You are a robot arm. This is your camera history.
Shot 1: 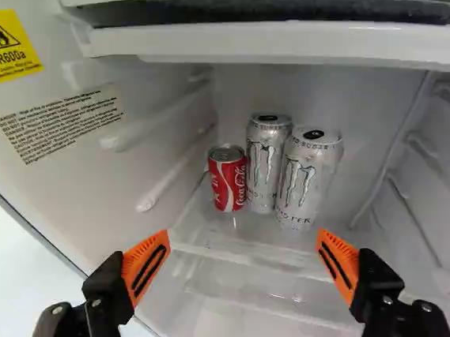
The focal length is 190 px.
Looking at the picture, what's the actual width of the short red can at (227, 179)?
5.0 centimetres

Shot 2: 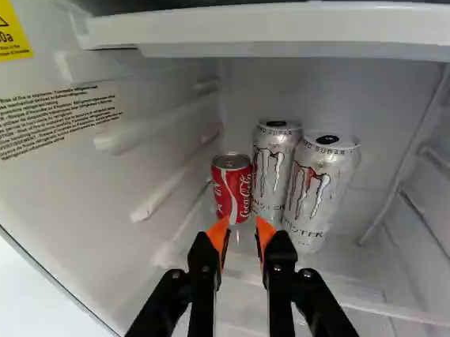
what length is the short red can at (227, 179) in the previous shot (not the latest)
10.6 centimetres

